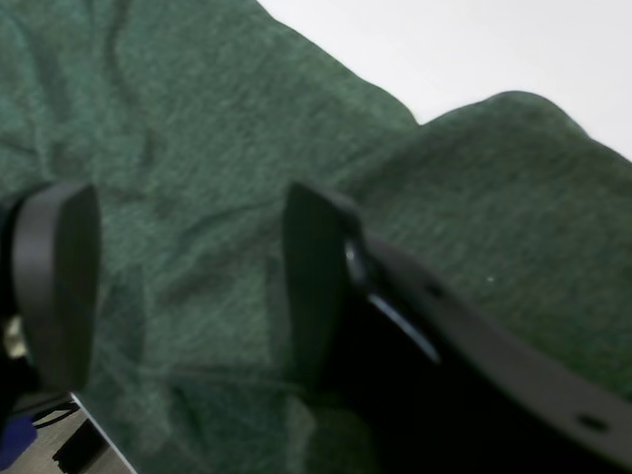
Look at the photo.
1. Which object has the greater depth, the spot at pixel (3, 14) or the spot at pixel (177, 457)?
The spot at pixel (3, 14).
2. How far away does the spot at pixel (269, 177) sit from the point where this was shot?
Roughly 21.7 centimeters.
3. Need the closer of the spot at pixel (415, 106) and the spot at pixel (419, 174) to the camera.
The spot at pixel (419, 174).
4. Can you tell how far the spot at pixel (294, 88) is from the camera?
Roughly 22.2 centimeters.
5. Report the depth value at the spot at pixel (348, 122).
Roughly 21.9 centimeters.
6. how far apart the spot at pixel (3, 14) and the spot at pixel (269, 177)
Roughly 16.9 centimeters.
